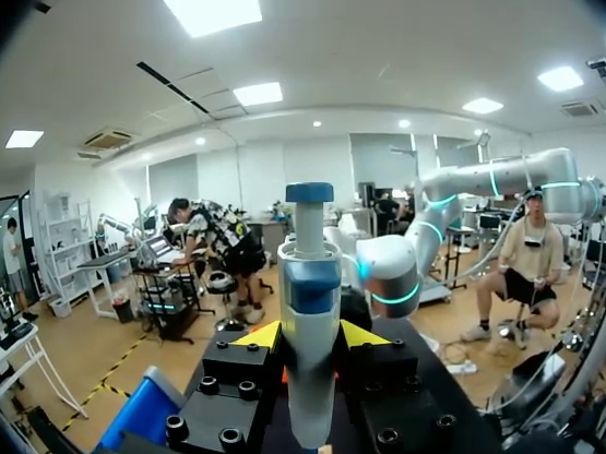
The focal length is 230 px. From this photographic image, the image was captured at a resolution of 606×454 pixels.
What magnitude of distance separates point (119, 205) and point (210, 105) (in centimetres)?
348.1

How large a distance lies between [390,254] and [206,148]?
17.946 feet

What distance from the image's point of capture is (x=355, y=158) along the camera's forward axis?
5235 mm

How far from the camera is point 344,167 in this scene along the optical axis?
5231 millimetres

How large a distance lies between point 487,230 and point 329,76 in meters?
2.922

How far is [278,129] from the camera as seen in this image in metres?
4.316

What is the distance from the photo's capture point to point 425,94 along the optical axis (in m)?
2.814

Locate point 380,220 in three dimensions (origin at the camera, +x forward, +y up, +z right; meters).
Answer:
(4.746, 0.134, 1.646)

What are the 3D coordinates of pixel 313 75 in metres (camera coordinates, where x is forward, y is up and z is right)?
(2.406, 1.858, 0.124)

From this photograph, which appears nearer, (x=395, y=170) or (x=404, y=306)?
(x=404, y=306)

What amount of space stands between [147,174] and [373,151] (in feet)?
19.349

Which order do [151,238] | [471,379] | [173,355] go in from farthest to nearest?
[151,238]
[173,355]
[471,379]

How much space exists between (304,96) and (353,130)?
210.6 centimetres

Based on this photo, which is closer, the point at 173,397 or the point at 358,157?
the point at 173,397

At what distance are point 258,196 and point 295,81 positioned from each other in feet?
10.163

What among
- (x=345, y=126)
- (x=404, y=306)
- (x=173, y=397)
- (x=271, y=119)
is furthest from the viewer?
(x=345, y=126)

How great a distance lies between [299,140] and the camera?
5.097 meters

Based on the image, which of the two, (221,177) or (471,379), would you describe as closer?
(471,379)

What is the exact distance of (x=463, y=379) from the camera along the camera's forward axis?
0.989 metres

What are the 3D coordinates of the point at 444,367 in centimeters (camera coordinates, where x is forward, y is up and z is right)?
(44.0, -36.5, 37.2)

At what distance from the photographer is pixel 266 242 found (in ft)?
12.775

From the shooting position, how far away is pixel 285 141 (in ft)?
16.717

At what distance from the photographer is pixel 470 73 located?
72.62 inches
